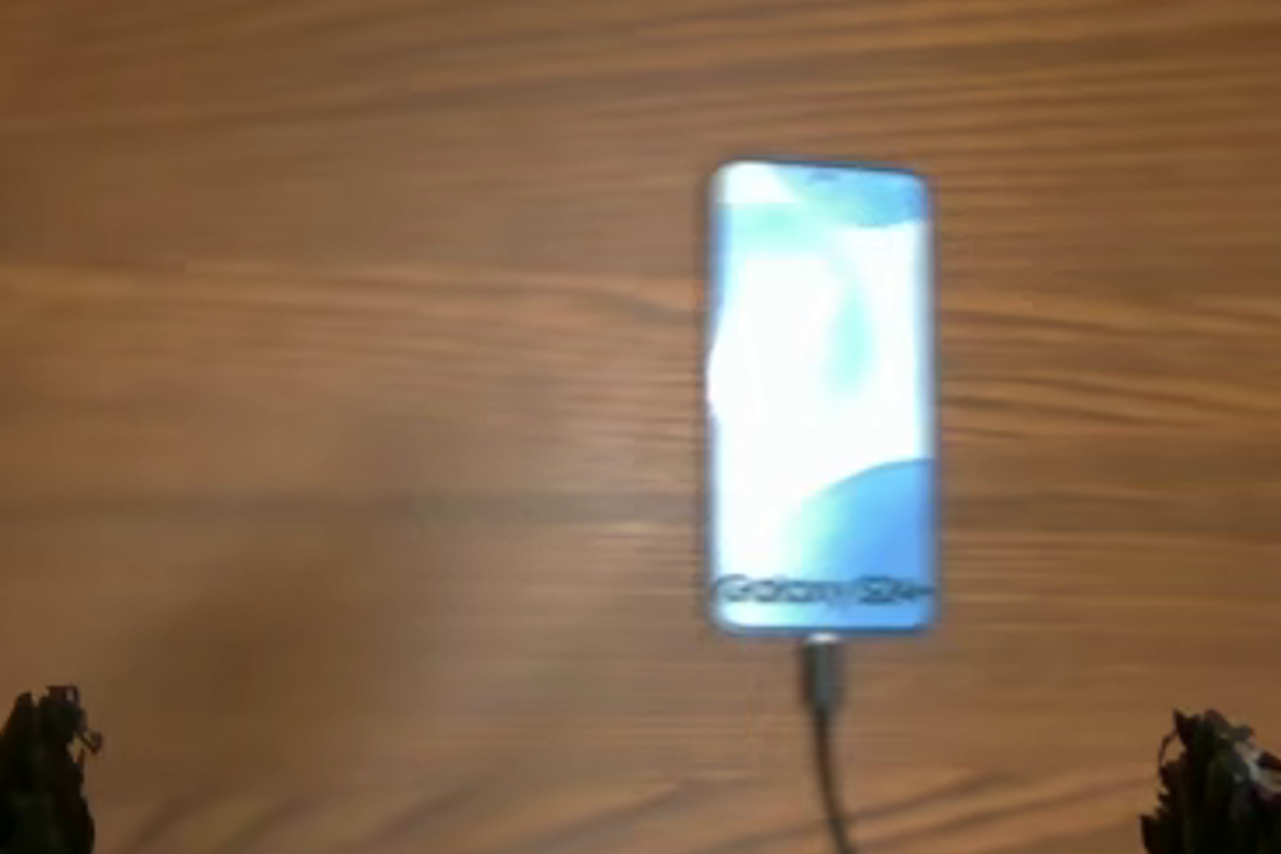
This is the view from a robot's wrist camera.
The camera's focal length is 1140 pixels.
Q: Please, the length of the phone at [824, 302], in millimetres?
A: Roughly 156 millimetres
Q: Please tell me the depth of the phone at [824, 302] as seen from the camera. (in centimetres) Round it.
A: Roughly 38 centimetres
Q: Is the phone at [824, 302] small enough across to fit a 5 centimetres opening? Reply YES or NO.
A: NO
